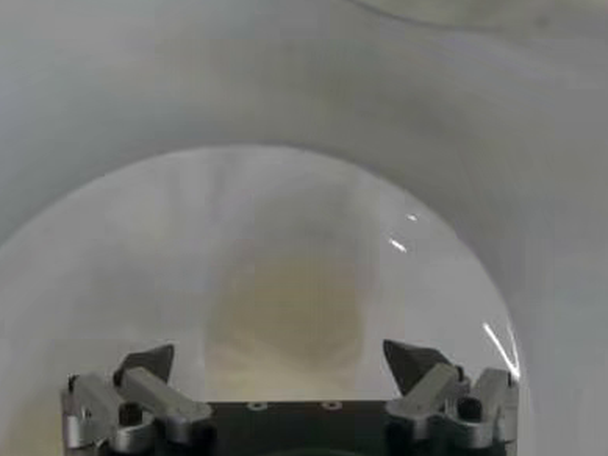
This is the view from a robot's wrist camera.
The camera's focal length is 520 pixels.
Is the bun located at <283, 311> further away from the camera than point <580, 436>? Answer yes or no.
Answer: no
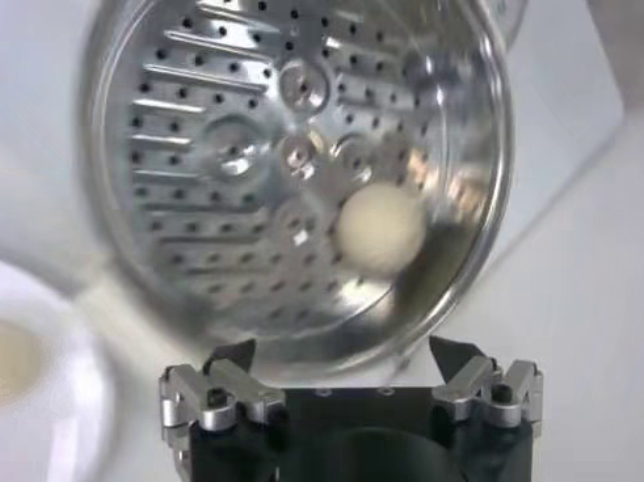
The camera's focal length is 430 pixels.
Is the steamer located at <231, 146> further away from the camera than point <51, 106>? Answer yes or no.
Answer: no
